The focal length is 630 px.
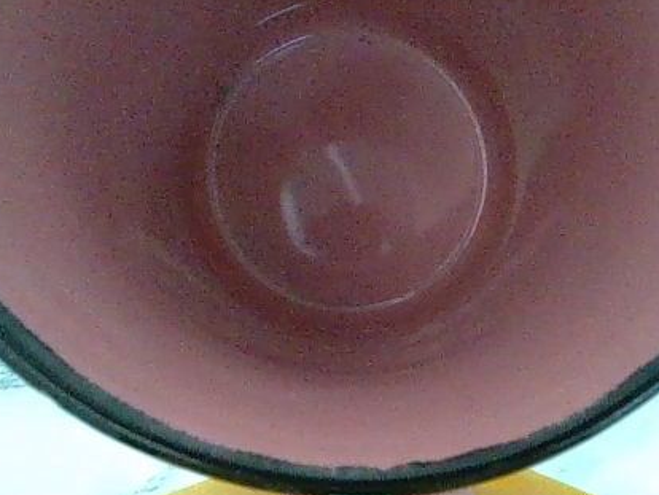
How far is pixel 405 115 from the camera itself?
15.0cm

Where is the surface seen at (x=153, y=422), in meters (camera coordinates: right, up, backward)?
(-0.014, -0.014, -0.051)

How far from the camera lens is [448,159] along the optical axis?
0.486 ft

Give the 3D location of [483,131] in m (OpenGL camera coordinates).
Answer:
(0.036, 0.027, -0.144)

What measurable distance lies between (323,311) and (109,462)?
0.120m

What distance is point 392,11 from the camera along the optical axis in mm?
140

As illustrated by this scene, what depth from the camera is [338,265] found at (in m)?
0.150

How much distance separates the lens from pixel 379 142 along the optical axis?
0.493 feet

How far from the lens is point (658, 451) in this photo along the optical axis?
9.42 inches

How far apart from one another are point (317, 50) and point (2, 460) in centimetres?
17.3

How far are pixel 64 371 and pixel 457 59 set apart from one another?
113mm

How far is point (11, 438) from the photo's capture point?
0.218 metres

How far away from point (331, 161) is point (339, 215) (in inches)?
0.51

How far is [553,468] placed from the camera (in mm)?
233

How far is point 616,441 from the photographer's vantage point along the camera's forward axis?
0.239 metres

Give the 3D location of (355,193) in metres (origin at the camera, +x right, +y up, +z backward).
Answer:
(0.007, 0.013, -0.151)

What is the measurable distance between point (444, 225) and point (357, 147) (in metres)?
0.028
